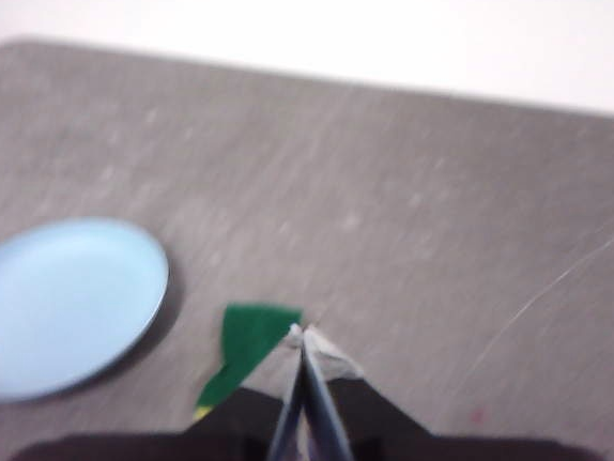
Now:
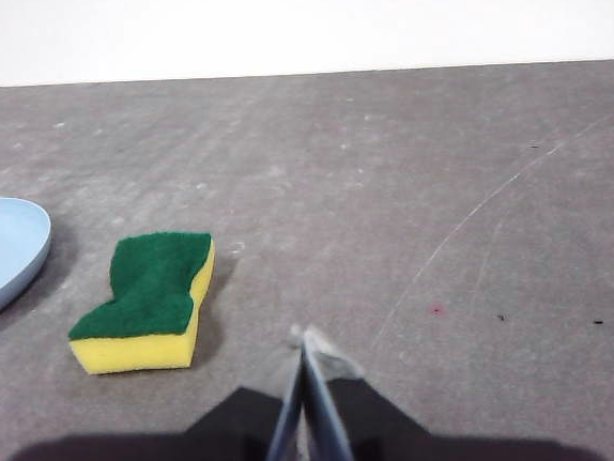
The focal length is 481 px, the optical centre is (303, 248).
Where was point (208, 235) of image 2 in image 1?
[301, 313]
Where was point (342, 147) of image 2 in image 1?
[414, 199]
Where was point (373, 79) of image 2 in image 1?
[450, 106]
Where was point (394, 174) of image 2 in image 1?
[459, 246]
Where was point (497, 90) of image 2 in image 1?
[570, 147]
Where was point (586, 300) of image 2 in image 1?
[603, 427]
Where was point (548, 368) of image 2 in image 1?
out of view
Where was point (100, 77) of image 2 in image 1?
[183, 52]
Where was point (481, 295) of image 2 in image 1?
[519, 406]
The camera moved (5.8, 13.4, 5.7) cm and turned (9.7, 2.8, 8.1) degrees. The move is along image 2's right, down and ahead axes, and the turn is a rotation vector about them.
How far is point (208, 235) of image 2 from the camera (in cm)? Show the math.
Same point in image 1: (301, 313)
Lens distortion: small
Without the rotation = (301, 313) rotated by (-9.7, -2.8, -8.1) degrees = (292, 400)
Parallax in y = 400 - 235 = 165 px
Pixels from centre = 400 - 248 = 152 px
Depth = (focal length * move down - pixels from centre * move ahead) / parallax = (481 * 13.4 - 152 * 5.7) / 165 = (6445.4 - 866.4) / 165 = 5579 / 165 = 33.8 cm
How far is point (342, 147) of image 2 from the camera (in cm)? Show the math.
Same point in image 1: (414, 199)
Lens distortion: small
Without the rotation = (414, 199) rotated by (-9.7, -2.8, -8.1) degrees = (387, 267)
Parallax in y = 267 - 147 = 120 px
Pixels from centre = 267 - 248 = 19 px
Depth = (focal length * move down - pixels from centre * move ahead) / parallax = (481 * 13.4 - 19 * 5.7) / 120 = (6445.4 - 108.3) / 120 = 6337.1 / 120 = 52.8 cm
